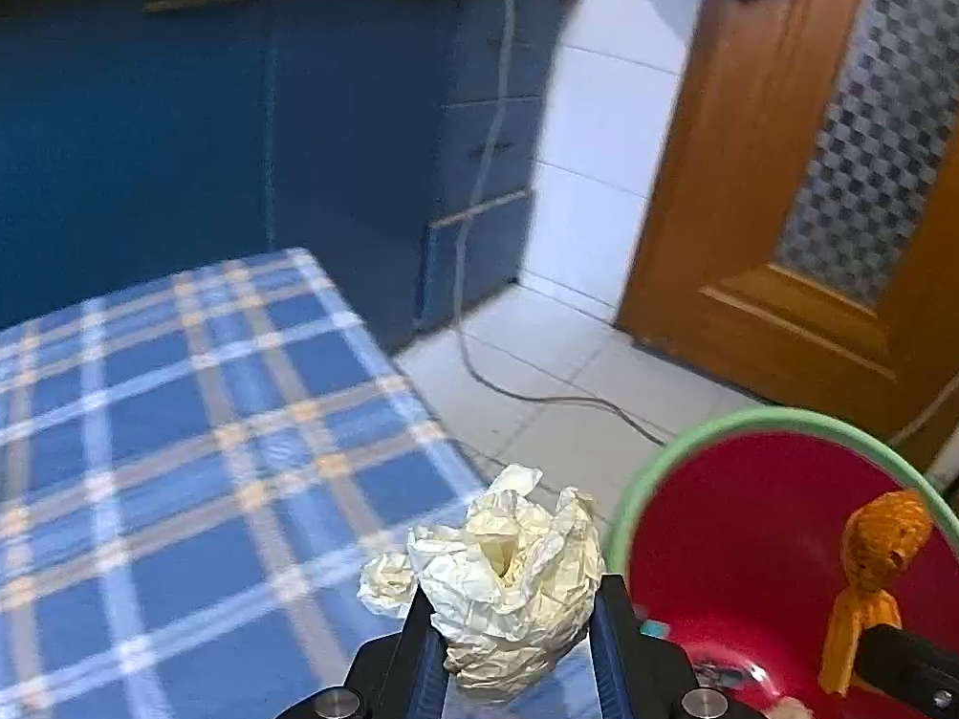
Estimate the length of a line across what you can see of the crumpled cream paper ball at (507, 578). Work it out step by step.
Real size ≈ 3.4 cm
Edges: (445, 525), (578, 640)
Apparent size = sqrt((578 - 445)^2 + (640 - 525)^2) = 176 px
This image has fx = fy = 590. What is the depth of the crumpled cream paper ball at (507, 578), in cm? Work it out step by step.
Depth = focal length * real size / apparent size = 590 * 3.4 / 176 = 11.4 cm
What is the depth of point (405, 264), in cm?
106.9
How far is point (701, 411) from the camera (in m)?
1.27
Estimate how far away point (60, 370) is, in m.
0.26
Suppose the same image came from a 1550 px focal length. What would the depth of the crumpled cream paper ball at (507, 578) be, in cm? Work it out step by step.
Depth = focal length * real size / apparent size = 1550 * 3.4 / 176 = 29.9 cm
